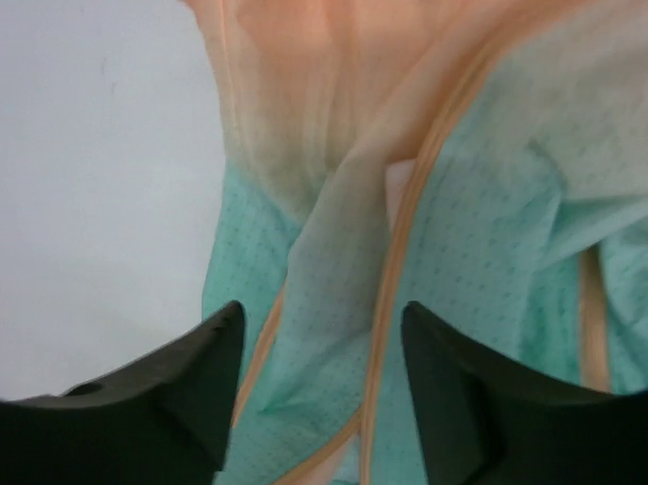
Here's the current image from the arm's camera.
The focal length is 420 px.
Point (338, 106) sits 20.6 cm from the camera.
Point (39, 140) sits 34.5 cm from the camera.
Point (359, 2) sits 18.7 cm from the camera.
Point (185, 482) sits 8.2 cm from the camera.
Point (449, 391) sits 8.9 cm from the camera.
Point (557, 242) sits 16.0 cm from the camera.
